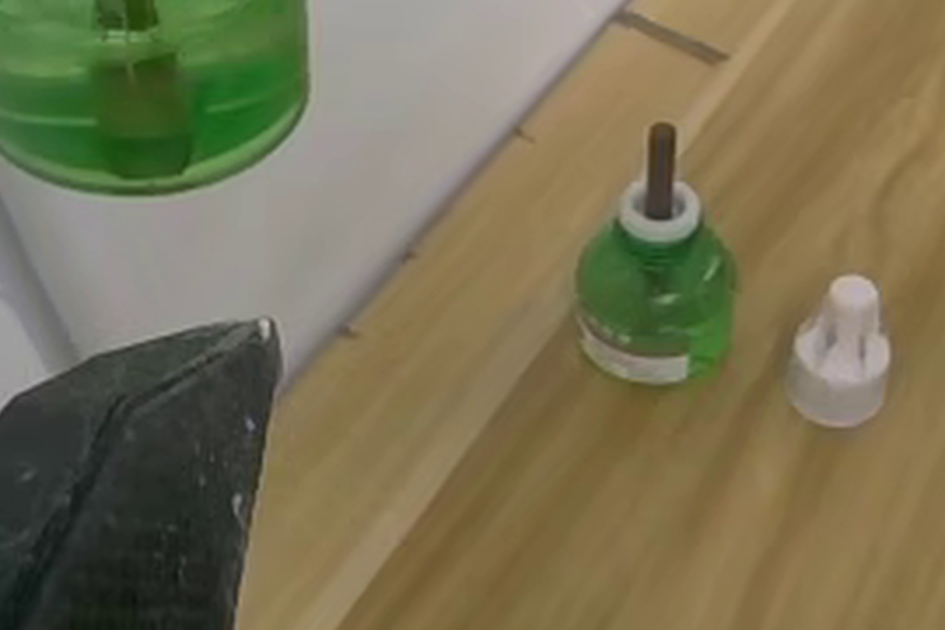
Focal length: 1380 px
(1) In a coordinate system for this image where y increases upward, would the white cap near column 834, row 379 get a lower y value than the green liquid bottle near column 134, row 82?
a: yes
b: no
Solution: a
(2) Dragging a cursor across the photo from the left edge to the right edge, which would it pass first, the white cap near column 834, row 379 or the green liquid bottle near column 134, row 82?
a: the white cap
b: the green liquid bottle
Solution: b
